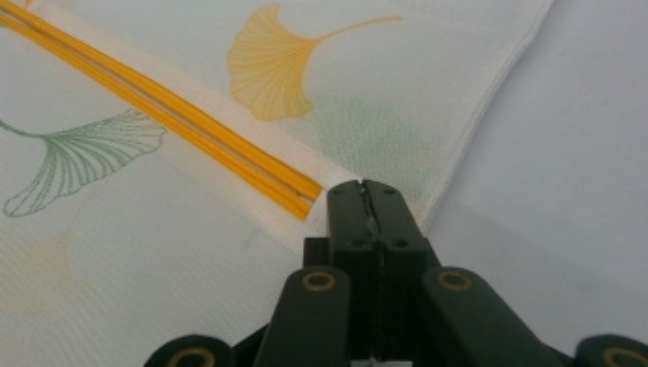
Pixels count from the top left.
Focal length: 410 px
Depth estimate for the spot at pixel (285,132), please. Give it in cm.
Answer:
About 13.2 cm.
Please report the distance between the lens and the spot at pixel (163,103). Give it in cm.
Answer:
About 14.8 cm.
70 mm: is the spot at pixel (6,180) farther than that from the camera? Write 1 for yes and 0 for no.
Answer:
1
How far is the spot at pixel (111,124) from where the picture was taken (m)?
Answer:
About 0.151 m.
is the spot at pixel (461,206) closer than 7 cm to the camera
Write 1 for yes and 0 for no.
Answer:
0
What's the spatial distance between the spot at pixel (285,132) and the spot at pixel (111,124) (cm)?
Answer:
About 6.9 cm.
